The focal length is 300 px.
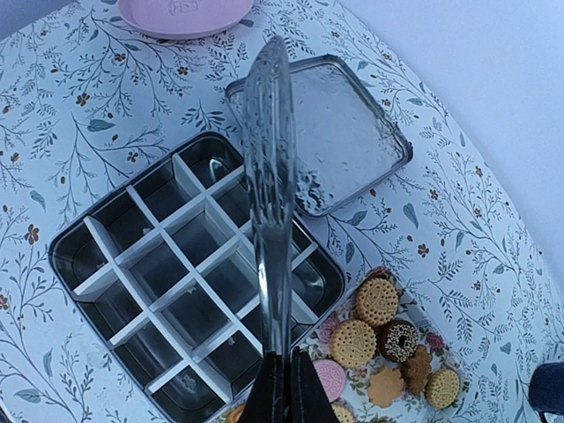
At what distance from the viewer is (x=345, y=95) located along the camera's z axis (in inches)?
14.47

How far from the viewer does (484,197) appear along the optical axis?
387mm

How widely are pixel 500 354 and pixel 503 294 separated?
87 millimetres

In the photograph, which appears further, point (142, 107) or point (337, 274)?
point (142, 107)

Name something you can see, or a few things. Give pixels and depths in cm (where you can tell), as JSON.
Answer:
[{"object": "divided metal tin", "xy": [66, 242], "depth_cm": 19.9}, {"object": "pink plate", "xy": [181, 11]}, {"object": "floral tray", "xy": [330, 330], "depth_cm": 26.8}, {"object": "cookies", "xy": [374, 305], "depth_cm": 27.5}, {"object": "long silver utensil", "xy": [270, 159], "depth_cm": 8.6}]

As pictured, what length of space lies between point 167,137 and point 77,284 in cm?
17.0

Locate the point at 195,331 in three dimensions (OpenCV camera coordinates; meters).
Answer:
(-0.076, 0.105, 0.238)

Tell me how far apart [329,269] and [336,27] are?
0.39 m

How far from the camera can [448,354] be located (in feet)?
0.92

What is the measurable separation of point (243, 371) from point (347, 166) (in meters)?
0.24

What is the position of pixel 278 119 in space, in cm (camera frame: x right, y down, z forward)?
(-0.1, -2.6, 8.4)

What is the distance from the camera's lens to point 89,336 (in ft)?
0.70

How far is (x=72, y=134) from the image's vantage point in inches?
10.43

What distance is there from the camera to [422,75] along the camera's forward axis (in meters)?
0.43

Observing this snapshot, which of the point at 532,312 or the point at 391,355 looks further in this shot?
the point at 532,312

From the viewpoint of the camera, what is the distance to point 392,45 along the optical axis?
44.2 centimetres

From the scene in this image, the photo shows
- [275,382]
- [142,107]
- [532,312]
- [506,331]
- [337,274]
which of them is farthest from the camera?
[532,312]

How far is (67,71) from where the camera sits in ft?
0.93
